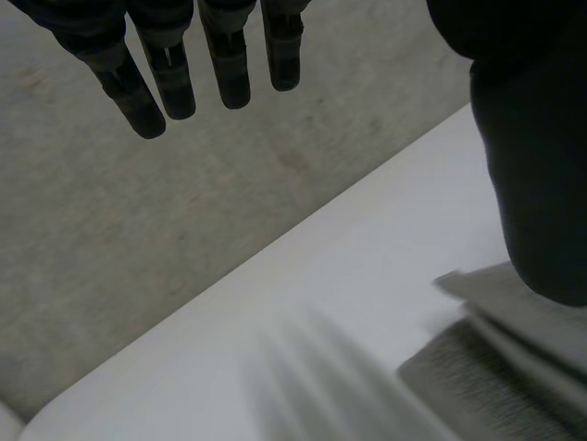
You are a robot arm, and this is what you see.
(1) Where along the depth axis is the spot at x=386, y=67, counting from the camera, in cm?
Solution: Approximately 70.6 centimeters.
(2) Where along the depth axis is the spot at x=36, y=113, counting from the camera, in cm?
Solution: Approximately 52.6 centimeters.
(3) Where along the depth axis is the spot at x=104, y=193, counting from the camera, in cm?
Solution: Approximately 56.9 centimeters.
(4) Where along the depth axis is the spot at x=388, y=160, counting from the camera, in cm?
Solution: Approximately 72.1 centimeters.
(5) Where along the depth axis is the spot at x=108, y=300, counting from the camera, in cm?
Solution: Approximately 58.9 centimeters.
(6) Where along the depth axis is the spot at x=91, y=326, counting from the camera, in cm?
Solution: Approximately 58.5 centimeters.
